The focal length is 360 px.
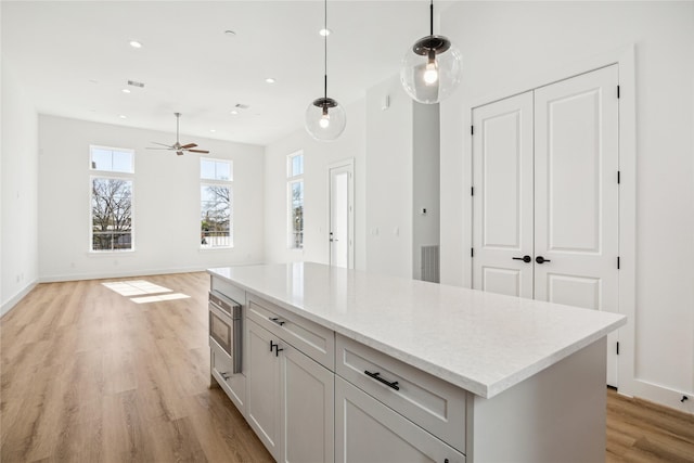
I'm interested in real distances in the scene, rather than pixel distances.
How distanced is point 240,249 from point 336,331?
9001 mm

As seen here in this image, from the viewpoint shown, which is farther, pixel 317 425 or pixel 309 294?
pixel 309 294

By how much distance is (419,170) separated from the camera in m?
4.96

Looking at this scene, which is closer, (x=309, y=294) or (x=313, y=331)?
(x=313, y=331)

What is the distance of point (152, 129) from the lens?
833 centimetres

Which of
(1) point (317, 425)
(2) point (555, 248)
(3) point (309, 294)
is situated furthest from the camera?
(2) point (555, 248)

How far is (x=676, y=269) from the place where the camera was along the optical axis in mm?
2311

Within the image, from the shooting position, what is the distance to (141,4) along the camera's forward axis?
3.60 m

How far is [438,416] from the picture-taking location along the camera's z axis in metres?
0.91

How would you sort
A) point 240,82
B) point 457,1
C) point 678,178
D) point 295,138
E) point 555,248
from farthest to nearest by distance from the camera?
1. point 295,138
2. point 240,82
3. point 457,1
4. point 555,248
5. point 678,178

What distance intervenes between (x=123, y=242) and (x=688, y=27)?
951cm

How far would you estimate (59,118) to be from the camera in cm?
739

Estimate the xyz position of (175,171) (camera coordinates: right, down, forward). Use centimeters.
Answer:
(-420, -146, 873)

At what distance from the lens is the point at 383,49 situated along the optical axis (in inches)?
177

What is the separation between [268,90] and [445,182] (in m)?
3.67

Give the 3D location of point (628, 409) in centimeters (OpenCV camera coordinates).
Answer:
(185, 117, 235)

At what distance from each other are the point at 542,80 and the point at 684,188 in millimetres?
1277

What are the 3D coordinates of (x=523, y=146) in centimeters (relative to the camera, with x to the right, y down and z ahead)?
(152, -73, 308)

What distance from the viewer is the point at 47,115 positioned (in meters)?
7.27

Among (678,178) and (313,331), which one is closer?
(313,331)

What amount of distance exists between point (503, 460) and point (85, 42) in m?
5.70

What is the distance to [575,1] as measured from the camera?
8.80ft

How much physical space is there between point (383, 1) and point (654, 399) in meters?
4.01
